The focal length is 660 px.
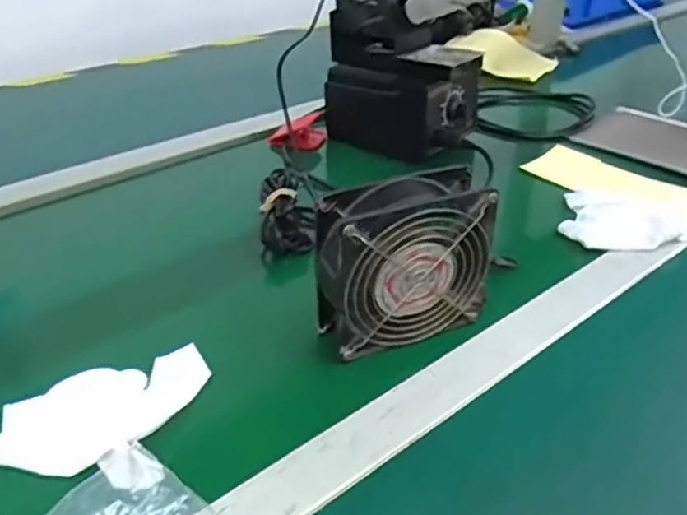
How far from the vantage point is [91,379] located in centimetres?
43.2

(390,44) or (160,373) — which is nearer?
(160,373)

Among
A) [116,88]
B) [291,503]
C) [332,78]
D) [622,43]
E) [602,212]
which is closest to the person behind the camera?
[291,503]

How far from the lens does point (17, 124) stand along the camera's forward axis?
37.91 inches

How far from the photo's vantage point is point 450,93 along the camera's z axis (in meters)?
0.729

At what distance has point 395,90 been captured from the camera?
711 millimetres

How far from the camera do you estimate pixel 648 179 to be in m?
0.687

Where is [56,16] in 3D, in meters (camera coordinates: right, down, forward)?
(-0.797, -0.671, 1.886)

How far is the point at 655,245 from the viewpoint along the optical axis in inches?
22.31

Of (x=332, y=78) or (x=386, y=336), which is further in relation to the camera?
(x=332, y=78)

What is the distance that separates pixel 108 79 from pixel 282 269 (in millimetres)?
565

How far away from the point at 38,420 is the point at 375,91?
0.477 meters

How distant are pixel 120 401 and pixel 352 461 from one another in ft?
0.489

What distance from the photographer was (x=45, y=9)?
74.38 inches

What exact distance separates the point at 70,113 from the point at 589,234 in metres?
0.761

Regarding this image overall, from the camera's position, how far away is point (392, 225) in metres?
0.422

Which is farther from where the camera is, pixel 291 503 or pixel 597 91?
pixel 597 91

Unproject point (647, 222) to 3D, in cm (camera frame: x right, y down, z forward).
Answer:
(27.9, -3.2, 58.7)

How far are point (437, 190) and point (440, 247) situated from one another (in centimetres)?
4.2

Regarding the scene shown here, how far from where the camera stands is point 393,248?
43.5cm

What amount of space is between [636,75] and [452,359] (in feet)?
4.374

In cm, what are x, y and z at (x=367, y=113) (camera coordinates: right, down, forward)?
(2.8, -16.2, 74.2)

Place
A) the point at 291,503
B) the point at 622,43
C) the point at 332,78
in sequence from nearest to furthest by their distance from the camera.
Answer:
the point at 291,503
the point at 332,78
the point at 622,43
